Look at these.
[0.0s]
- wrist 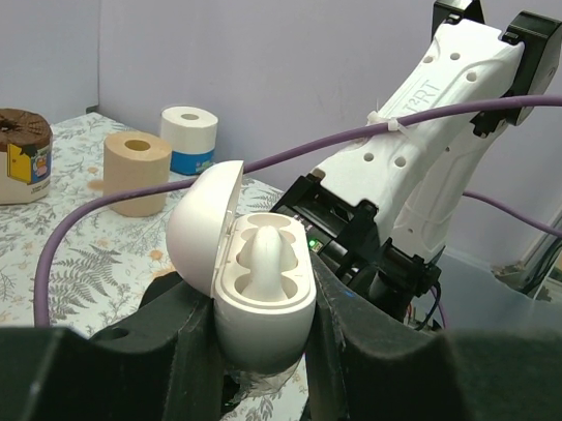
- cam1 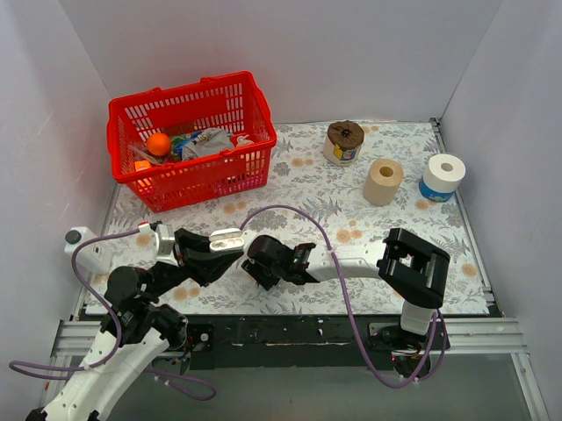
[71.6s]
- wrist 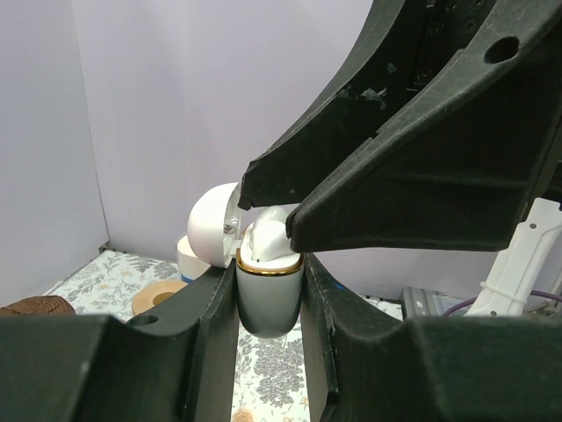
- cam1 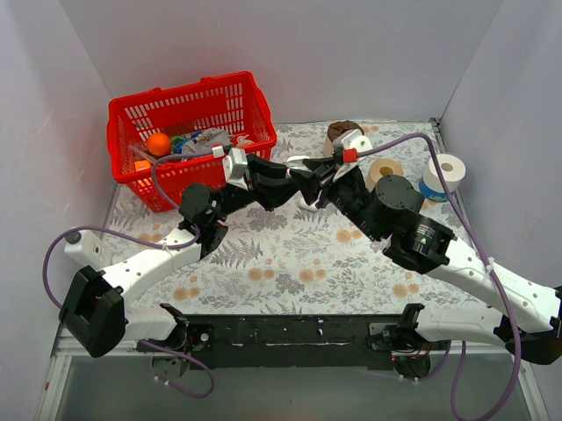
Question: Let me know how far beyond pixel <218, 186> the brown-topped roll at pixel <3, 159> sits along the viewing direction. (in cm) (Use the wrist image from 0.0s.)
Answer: 45.5 centimeters

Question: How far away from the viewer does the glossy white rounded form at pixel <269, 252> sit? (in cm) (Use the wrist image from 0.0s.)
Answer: 9.3 centimeters

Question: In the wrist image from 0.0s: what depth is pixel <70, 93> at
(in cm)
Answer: 90.7 centimeters

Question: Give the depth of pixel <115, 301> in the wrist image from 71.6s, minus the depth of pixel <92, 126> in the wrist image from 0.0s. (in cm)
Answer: -20.4 centimeters

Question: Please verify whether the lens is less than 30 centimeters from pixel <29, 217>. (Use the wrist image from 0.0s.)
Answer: nope

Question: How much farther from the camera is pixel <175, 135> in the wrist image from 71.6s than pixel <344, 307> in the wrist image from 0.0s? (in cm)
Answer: 64.8 centimeters

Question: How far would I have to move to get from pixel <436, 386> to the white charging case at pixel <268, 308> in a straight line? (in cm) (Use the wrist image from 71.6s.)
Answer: 7.9 centimeters

